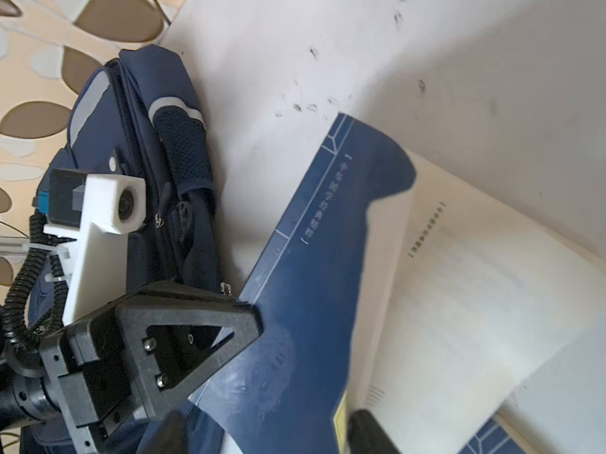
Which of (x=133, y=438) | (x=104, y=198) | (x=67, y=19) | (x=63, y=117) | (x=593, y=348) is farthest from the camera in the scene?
(x=63, y=117)

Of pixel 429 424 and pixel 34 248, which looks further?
pixel 34 248

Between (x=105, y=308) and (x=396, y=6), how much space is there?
24.2 cm

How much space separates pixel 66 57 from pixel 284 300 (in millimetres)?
449

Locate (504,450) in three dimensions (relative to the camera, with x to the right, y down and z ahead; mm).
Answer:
(87, 92, 159)

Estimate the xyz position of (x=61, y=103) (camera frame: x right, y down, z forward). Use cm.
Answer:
(-36.1, -17.1, 47.1)

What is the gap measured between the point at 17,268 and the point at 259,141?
828mm

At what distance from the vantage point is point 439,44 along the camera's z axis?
20.1 cm

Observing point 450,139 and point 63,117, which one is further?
point 63,117

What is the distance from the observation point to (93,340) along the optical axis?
0.169m

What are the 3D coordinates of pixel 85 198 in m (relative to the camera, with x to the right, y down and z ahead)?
(-0.128, -0.016, 0.187)

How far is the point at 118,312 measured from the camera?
18.4 centimetres

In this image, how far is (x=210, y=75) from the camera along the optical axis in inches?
13.03

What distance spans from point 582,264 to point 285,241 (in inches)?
5.12

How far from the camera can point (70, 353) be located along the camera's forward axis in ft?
0.558

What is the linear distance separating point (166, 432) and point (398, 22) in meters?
0.231

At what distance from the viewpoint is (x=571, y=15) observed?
16.9 cm

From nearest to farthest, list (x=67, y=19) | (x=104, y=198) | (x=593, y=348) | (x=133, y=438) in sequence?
1. (x=593, y=348)
2. (x=104, y=198)
3. (x=133, y=438)
4. (x=67, y=19)

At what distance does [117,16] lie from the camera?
15.78 inches

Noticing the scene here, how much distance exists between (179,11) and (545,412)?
1.485 ft

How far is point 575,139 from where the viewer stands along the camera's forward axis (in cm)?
16.2

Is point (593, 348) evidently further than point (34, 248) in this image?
No

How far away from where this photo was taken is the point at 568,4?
0.170 metres
